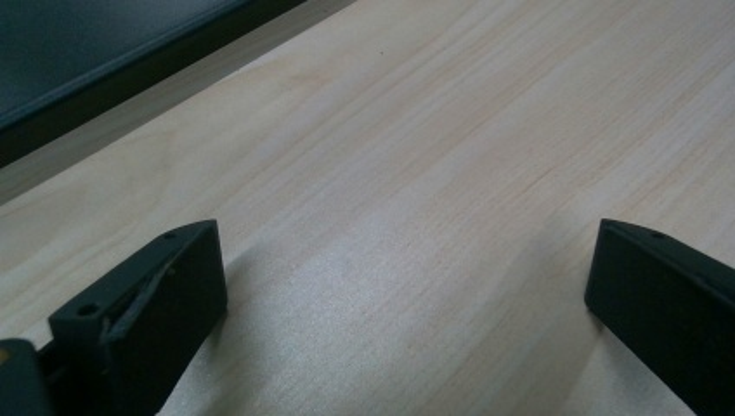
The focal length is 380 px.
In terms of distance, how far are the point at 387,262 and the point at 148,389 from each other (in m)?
0.077

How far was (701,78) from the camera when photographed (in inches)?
6.17

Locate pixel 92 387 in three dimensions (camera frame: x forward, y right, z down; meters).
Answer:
(0.060, -0.044, 0.029)

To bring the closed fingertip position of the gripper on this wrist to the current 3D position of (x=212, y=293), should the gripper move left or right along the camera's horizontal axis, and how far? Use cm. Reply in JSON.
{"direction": "left", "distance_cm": 4.6}

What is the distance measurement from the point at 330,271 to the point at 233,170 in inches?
2.16

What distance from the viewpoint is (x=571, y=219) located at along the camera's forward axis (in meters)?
0.132

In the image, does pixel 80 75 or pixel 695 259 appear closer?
pixel 695 259

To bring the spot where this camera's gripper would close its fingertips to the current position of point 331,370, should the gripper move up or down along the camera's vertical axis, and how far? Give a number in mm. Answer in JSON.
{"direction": "down", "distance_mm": 42}

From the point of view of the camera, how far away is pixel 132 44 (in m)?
0.169

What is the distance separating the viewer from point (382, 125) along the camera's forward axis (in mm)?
150

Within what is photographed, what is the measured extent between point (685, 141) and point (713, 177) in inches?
0.67

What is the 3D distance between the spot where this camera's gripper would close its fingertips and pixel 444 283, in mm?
25

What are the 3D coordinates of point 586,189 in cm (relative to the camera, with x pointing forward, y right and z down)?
(13.6, 8.0, -0.7)

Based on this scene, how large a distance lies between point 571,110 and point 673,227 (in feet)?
0.186

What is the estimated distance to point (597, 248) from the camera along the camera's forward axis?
0.089 m

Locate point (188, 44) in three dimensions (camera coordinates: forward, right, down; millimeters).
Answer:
(172, -83, -75)

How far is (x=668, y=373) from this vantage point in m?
0.073

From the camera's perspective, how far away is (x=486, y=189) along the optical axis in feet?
0.451

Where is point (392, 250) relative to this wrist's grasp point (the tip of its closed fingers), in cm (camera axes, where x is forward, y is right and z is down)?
(1.6, -0.1, 0.7)

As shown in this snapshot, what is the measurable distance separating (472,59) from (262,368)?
0.146 meters

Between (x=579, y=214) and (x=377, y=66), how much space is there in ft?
0.329

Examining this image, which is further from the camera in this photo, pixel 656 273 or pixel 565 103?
pixel 565 103

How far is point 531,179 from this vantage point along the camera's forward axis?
13.9cm

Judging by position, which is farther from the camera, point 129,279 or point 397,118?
point 397,118

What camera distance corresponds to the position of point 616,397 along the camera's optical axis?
0.305 feet
